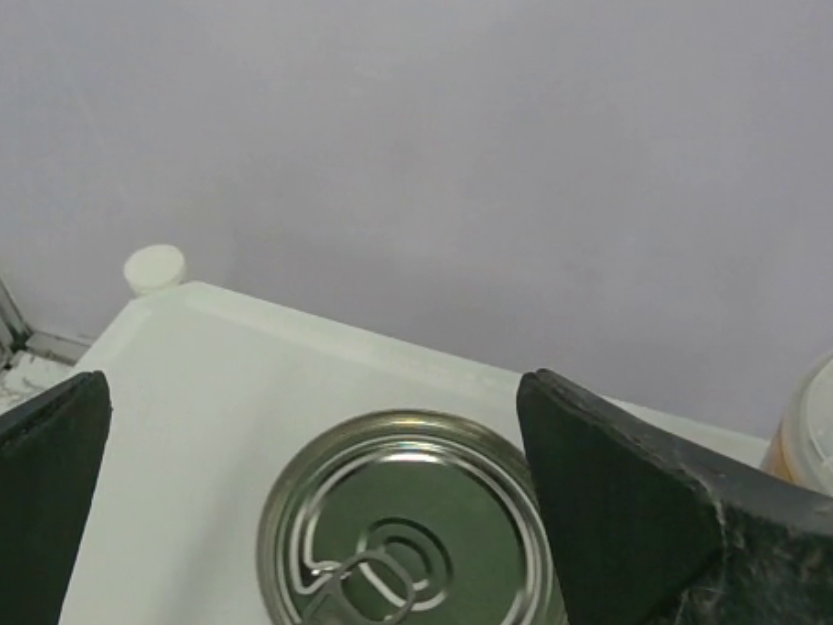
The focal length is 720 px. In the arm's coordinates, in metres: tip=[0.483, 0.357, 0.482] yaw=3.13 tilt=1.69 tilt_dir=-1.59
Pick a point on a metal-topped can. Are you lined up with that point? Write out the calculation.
Metal-topped can: pixel (407, 570)
Spot straight below the gripper: (335, 542)
Error right in the picture ≈ 0.019 m
Error up in the picture ≈ -0.008 m
Picture right, in the arm's axes = (cos(yaw), sin(yaw)) = (cos(3.13), sin(3.13)) = (-1.000, 0.012)
Picture up, in the arm's axes = (-sin(yaw), cos(yaw)) = (-0.012, -1.000)
Move = error right · picture right + error up · picture up = 0.019 · (-1.000, 0.012) + (-0.008) · (-0.012, -1.000) = (-0.019, 0.008) m
Goal = tip + move = (0.483, 0.357) + (-0.019, 0.008) = (0.464, 0.365) m
Distance to move = √((-0.019)² + 0.008²) = 0.021 m
Lined up (within 0.02 m)? 0.021 ≥ 0.02, so no
